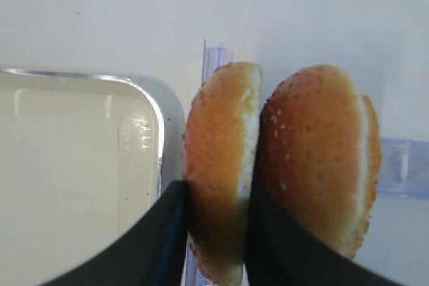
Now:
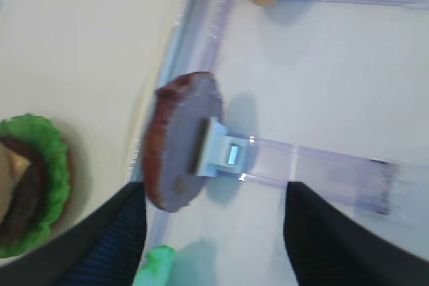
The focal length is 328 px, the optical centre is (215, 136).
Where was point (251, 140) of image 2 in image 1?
out of view
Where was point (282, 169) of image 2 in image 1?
out of view
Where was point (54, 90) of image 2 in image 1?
out of view
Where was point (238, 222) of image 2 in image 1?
out of view
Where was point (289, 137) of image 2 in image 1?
out of view
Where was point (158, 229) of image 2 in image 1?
out of view
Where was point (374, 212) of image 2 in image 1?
out of view
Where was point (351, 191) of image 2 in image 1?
out of view
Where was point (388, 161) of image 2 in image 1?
out of view
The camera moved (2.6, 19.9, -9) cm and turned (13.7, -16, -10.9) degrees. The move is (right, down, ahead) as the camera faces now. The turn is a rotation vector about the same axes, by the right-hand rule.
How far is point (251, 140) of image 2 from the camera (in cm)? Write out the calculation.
Same point in image 1: out of view, so can't triangulate
Depth by eye ~ 25.2 cm
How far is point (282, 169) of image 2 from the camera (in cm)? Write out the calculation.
Same point in image 1: out of view, so can't triangulate
Depth by eye ~ 24.1 cm
